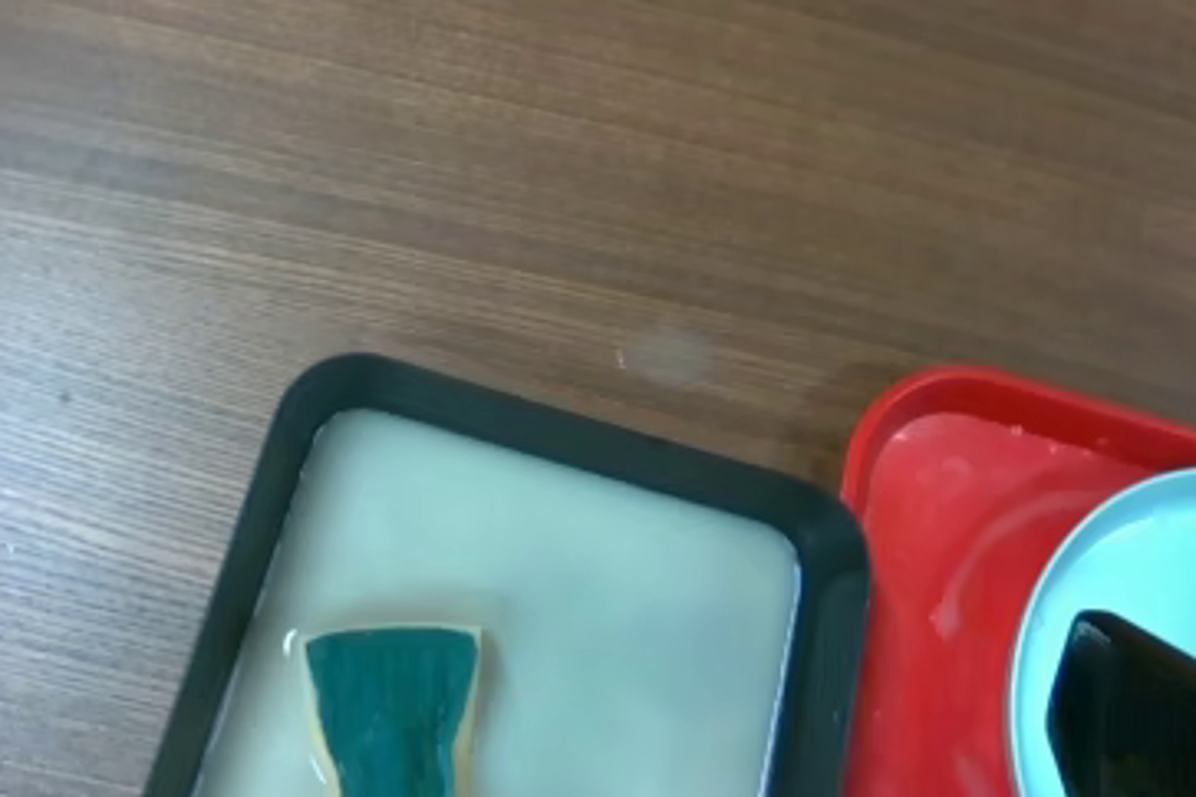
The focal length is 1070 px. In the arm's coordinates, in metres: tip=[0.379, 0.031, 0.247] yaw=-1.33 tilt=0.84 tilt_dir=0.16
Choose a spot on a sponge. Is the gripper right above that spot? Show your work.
Sponge: at (393, 673)
Spot straight below the gripper: (436, 702)
Gap right in the image ≈ -0.012 m
Gap up in the image ≈ 0.008 m
Image right, in the arm's axes = (cos(yaw), sin(yaw)) = (cos(-1.33), sin(-1.33)) = (0.238, -0.971)
Image up, in the arm's axes = (-sin(yaw), cos(yaw)) = (0.971, 0.238)
Move = gap right * image right + gap up * image up = -0.012 * (0.238, -0.971) + 0.008 * (0.971, 0.238) = (0.005, 0.014) m
Goal = tip + move = (0.379, 0.031) + (0.005, 0.014) = (0.384, 0.045) m
Distance to move = sqrt(0.005^2 + 0.014^2) = 0.015 m
Lined up (within 0.02 m)? 0.015 < 0.02, so yes
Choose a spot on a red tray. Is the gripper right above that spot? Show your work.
Red tray: at (993, 456)
Spot straight below the gripper: (436, 702)
Gap right in the image ≈ 0.196 m
Gap up in the image ≈ 0.085 m
Image right, in the arm's axes = (cos(yaw), sin(yaw)) = (cos(-1.33), sin(-1.33)) = (0.238, -0.971)
Image up, in the arm's axes = (-sin(yaw), cos(yaw)) = (0.971, 0.238)
Move = gap right * image right + gap up * image up = 0.196 * (0.238, -0.971) + 0.085 * (0.971, 0.238) = (0.129, -0.170) m
Goal = tip + move = (0.379, 0.031) + (0.129, -0.170) = (0.508, -0.139) m
Distance to move = sqrt(0.129^2 + (-0.170)^2) = 0.213 m
Lined up (within 0.02 m)? 0.213 >= 0.02, so no
